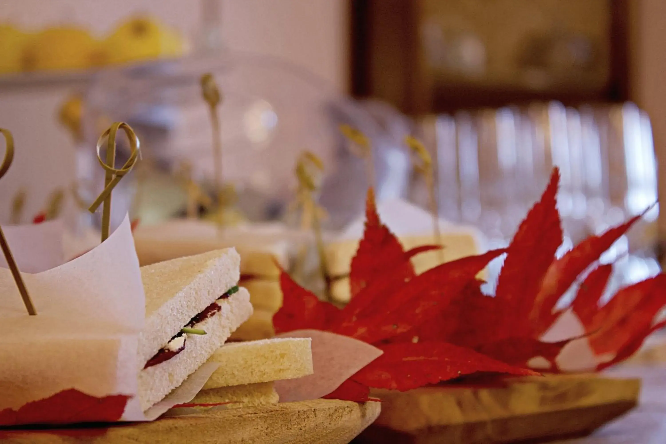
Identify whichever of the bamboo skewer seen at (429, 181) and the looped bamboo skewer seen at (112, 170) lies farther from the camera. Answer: bamboo skewer
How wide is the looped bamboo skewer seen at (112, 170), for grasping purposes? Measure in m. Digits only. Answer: 0.012
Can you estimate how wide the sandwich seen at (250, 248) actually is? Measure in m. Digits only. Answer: 0.088
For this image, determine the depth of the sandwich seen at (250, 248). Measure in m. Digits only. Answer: 0.590
